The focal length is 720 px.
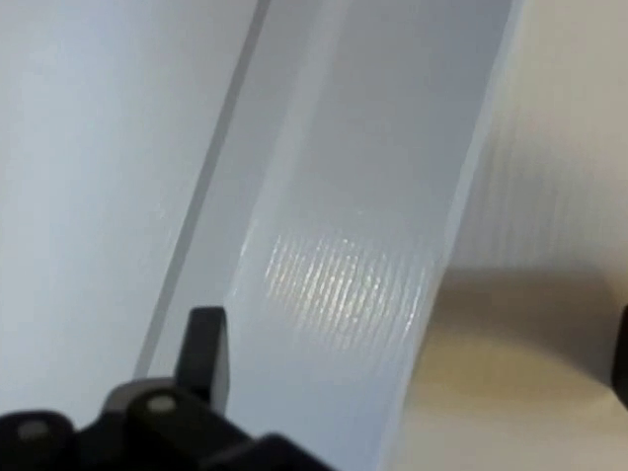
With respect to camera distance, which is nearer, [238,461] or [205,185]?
[238,461]

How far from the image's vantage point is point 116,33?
35.5cm

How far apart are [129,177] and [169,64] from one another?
0.055 m

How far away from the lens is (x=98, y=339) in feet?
1.076

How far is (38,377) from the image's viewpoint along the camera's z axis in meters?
0.335

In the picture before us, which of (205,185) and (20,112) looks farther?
(20,112)

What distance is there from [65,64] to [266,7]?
11.5 centimetres

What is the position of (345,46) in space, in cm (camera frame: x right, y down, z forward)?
(1.2, -7.6, 29.8)

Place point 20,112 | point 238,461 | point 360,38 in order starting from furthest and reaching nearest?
point 20,112, point 360,38, point 238,461

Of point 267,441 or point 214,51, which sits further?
point 214,51

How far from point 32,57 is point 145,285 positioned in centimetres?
14.4

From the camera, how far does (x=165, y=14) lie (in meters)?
0.343

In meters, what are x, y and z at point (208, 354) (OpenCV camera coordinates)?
(-0.019, 0.022, 0.130)

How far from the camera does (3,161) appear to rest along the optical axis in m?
0.371

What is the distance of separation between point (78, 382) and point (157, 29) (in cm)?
16.9

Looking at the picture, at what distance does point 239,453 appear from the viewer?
0.308 feet

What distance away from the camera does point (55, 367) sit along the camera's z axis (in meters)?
0.333

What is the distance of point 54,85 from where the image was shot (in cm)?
36.7

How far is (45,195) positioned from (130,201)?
52mm

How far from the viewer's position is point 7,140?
373 millimetres

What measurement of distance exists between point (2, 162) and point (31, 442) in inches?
11.99

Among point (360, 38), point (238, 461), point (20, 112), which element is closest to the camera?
point (238, 461)

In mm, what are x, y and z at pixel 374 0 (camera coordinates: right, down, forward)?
(24, -94, 295)
